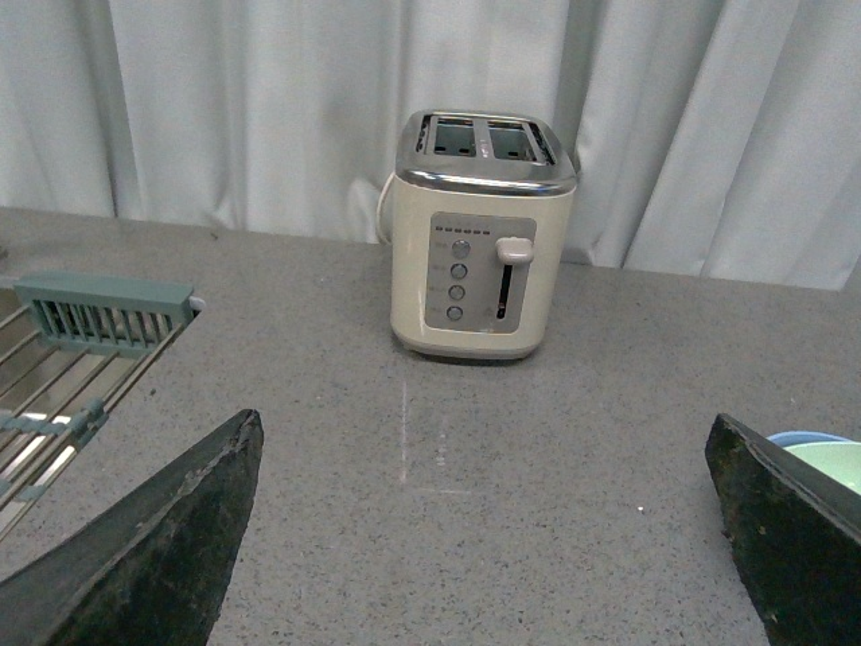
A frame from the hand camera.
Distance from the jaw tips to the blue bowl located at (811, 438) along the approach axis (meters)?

0.212 m

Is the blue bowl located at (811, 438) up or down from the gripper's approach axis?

down

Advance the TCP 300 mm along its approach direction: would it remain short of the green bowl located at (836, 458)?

nope

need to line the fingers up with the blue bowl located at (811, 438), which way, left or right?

right

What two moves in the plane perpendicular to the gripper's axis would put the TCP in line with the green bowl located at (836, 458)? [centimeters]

right by 27.1 cm, then down by 19.3 cm

